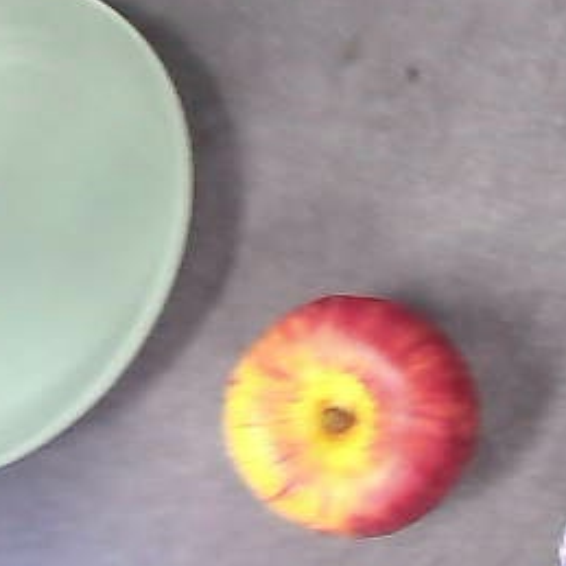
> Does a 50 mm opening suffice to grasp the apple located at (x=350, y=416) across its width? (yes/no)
no
